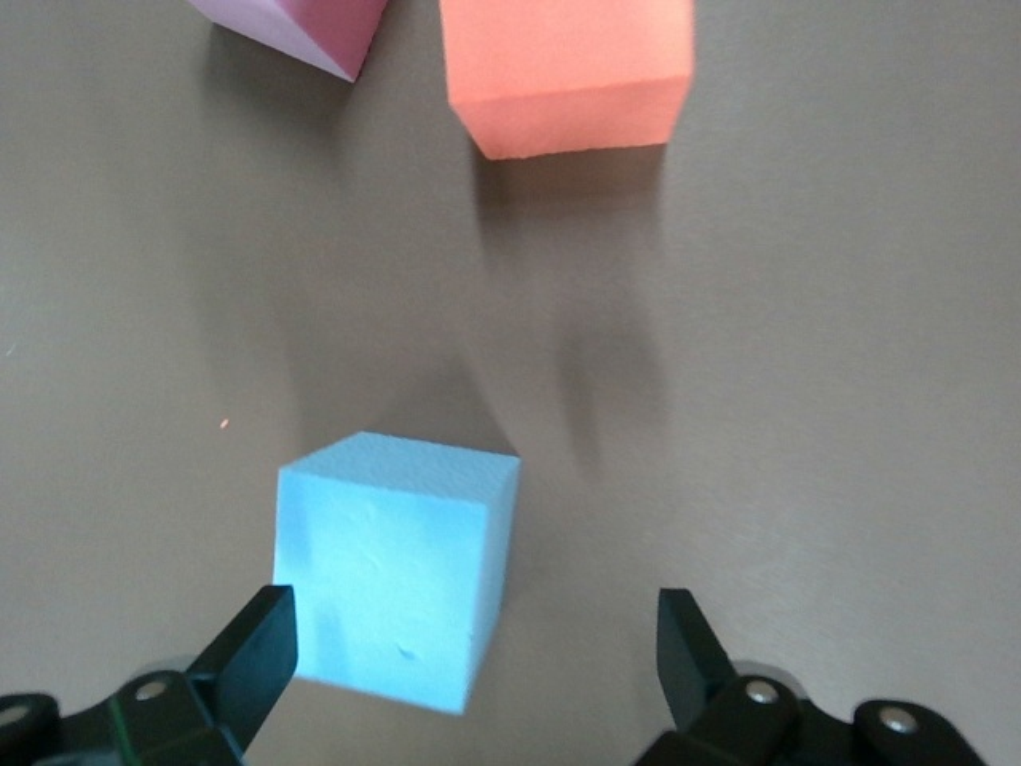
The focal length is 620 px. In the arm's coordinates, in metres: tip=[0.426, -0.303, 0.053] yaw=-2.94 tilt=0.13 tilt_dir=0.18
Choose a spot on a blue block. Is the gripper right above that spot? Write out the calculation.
Blue block: pixel (391, 525)
Going straight down, the gripper lands at: (479, 616)
Offset right in the picture ~ -0.022 m
Offset up in the picture ~ 0.025 m
Picture right, in the arm's axes = (cos(yaw), sin(yaw)) = (cos(-2.94), sin(-2.94)) = (-0.980, -0.200)
Picture up, in the arm's axes = (-sin(yaw), cos(yaw)) = (0.200, -0.980)
Move = offset right * picture right + offset up * picture up = -0.022 * (-0.980, -0.200) + 0.025 * (0.200, -0.980) = (0.027, -0.020) m
Goal = tip + move = (0.426, -0.303) + (0.027, -0.020) = (0.453, -0.323) m
Distance to move = sqrt(0.027**2 + (-0.020)**2) = 0.034 m
Lined up (within 0.02 m)? 0.034 >= 0.02, so no
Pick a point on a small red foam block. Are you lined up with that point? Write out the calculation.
Small red foam block: pixel (547, 75)
Going straight down, the gripper lands at: (479, 616)
Offset right in the picture ~ 0.022 m
Offset up in the picture ~ 0.138 m
Picture right, in the arm's axes = (cos(yaw), sin(yaw)) = (cos(-2.94), sin(-2.94)) = (-0.980, -0.200)
Picture up, in the arm's axes = (-sin(yaw), cos(yaw)) = (0.200, -0.980)
Move = offset right * picture right + offset up * picture up = 0.022 * (-0.980, -0.200) + 0.138 * (0.200, -0.980) = (0.006, -0.140) m
Goal = tip + move = (0.426, -0.303) + (0.006, -0.140) = (0.432, -0.443) m
Distance to move = sqrt(0.006**2 + (-0.140)**2) = 0.140 m
Lined up (within 0.02 m)? 0.140 >= 0.02, so no
